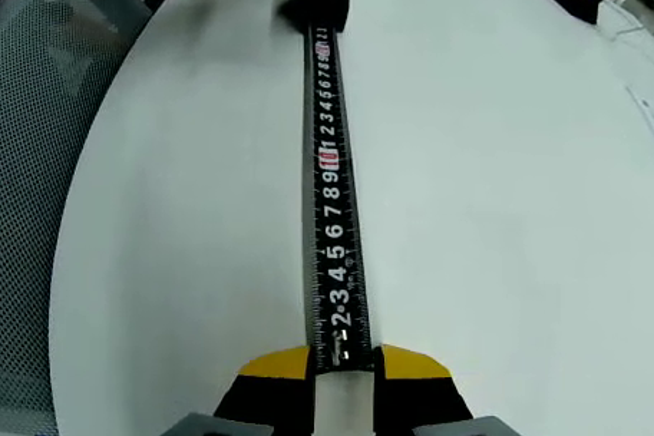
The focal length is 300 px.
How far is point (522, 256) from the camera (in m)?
0.143
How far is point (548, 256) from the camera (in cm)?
14.3
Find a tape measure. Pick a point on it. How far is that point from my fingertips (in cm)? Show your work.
Where the fingertips would meet: at (353, 336), depth ~ 12.5 cm
Tape measure: at (339, 319), depth ~ 11.3 cm
Ahead = object depth - fingertip depth = 11.3 - 12.5 = -1.2 cm
Right of the fingertips ~ -0.6 cm
Down from the fingertips ~ -1.4 cm
Total distance = sqrt(ahead**2 + right**2 + down**2) = sqrt((-1.2)**2 + (-0.6)**2 + (-1.4)**2) = 1.9 cm
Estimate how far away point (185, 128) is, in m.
0.182
